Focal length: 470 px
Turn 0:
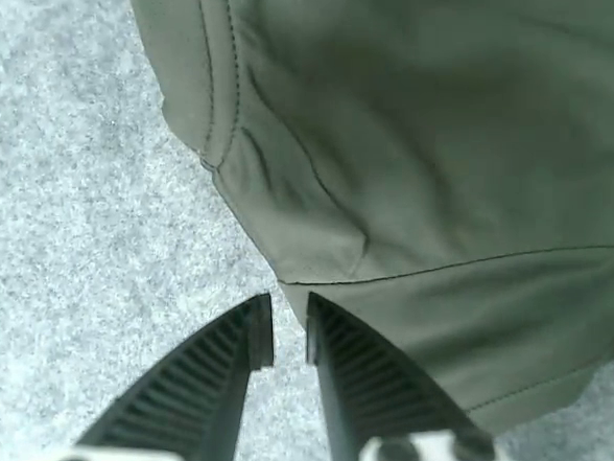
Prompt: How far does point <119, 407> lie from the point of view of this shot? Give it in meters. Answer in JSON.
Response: {"estimate_m": 0.087}

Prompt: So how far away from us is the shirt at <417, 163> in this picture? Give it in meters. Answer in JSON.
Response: {"estimate_m": 0.168}

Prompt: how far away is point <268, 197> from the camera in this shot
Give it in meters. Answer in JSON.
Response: {"estimate_m": 0.172}

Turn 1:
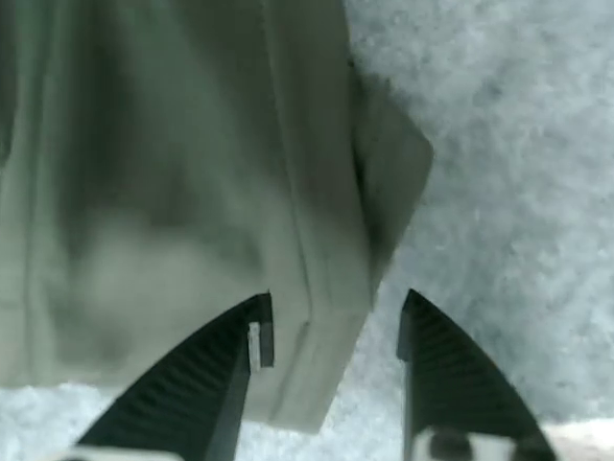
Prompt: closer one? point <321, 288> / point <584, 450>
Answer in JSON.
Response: {"estimate": "point <321, 288>"}

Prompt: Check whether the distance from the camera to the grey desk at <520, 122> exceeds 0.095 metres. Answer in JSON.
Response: {"estimate": true}

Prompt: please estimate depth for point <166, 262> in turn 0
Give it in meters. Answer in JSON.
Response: {"estimate_m": 0.183}

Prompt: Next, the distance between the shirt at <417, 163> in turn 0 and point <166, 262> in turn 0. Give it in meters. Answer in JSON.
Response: {"estimate_m": 0.102}

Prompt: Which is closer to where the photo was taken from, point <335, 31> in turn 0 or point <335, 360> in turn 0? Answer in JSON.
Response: {"estimate": "point <335, 360> in turn 0"}

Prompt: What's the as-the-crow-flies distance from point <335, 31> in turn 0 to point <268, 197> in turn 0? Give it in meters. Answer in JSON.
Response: {"estimate_m": 0.061}

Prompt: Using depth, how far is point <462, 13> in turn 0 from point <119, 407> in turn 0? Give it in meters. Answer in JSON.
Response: {"estimate_m": 0.150}

